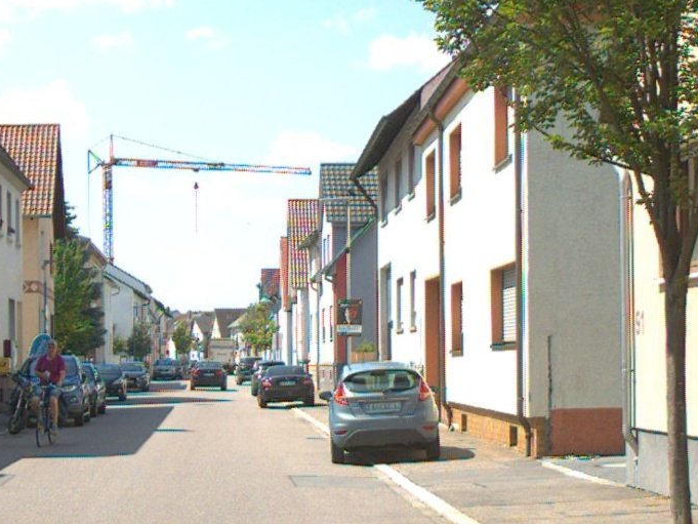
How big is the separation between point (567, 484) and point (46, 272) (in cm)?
4676

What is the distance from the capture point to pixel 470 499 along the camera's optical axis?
1815cm

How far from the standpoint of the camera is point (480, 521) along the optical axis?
15930mm

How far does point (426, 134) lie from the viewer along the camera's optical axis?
122ft

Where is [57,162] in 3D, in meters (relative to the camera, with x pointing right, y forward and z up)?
(-11.64, 65.90, 3.78)

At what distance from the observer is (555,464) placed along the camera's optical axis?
23164 mm

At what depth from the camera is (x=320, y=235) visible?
7561 cm

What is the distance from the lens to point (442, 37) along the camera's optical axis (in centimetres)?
1333

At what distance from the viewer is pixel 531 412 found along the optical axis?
24.3 meters

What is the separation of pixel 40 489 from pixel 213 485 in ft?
7.07

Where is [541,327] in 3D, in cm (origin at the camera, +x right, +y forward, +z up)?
(281, 2436, -92)

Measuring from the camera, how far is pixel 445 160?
3407 cm

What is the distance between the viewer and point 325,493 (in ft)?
63.4

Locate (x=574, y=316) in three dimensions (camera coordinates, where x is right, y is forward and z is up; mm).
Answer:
(3289, 24386, -768)
